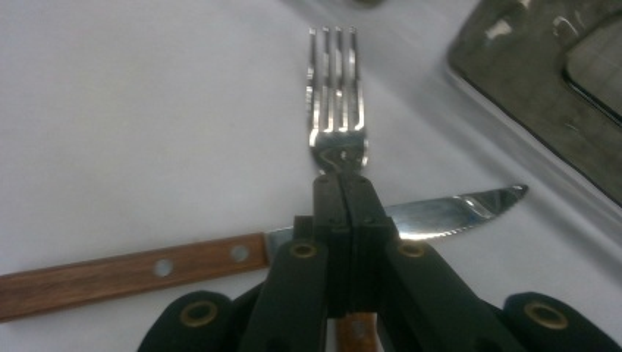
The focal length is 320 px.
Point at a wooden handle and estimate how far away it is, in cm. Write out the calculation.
Location: (40, 291)
Opposite edges: (127, 256), (135, 292)
Span in pixels = sqrt((135 - 127)**2 + (292 - 256)**2) = 37 px
Real span ~ 1.3 cm
Depth = focal length * real span / span in pixels = 320 * 1.3 / 37 = 11.2 cm
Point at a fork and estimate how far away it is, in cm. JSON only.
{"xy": [338, 137], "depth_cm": 13.6}
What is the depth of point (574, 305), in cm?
11.9
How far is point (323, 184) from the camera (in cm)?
9.6
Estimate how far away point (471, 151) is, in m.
0.134
